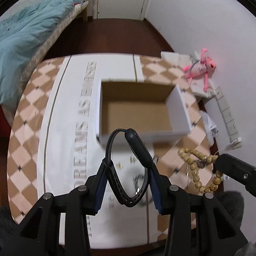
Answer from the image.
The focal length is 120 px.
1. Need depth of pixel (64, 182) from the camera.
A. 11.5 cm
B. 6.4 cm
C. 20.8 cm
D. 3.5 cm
C. 20.8 cm
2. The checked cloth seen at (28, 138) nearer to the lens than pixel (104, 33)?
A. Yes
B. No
A. Yes
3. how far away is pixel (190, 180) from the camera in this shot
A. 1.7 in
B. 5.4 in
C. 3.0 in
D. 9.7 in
D. 9.7 in
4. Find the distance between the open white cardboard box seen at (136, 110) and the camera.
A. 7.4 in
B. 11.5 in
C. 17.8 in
B. 11.5 in
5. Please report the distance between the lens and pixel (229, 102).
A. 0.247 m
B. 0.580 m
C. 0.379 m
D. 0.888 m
B. 0.580 m
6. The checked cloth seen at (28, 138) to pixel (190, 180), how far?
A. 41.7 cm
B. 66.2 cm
A. 41.7 cm
